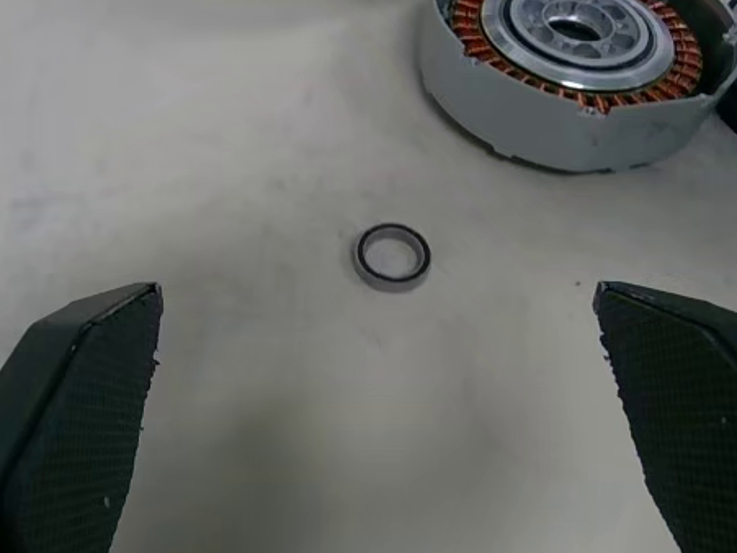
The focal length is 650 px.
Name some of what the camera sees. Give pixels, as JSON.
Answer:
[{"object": "small dark ring", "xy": [393, 257]}]

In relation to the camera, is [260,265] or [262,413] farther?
[260,265]

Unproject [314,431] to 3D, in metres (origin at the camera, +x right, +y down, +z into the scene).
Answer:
(-0.012, 0.033, 0.140)

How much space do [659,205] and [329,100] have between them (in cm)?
10.3

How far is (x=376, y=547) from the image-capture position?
12.9 cm

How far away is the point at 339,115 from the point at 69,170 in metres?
0.08

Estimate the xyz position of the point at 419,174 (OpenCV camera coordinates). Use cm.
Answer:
(1.4, -3.0, 18.7)

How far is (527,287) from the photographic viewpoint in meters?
0.17

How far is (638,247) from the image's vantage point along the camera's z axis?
18.0 cm

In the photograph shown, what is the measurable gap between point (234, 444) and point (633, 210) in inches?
5.04

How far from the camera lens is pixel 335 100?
20.1 centimetres

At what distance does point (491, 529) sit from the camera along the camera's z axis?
0.13 metres

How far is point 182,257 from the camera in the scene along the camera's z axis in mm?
163

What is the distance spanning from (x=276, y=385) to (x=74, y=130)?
101 mm

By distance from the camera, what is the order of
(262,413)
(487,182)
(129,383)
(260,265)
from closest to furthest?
(129,383), (262,413), (260,265), (487,182)

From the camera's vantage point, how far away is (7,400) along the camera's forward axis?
6.3 cm

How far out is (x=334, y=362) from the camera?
151 millimetres

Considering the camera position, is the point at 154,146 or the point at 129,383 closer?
the point at 129,383
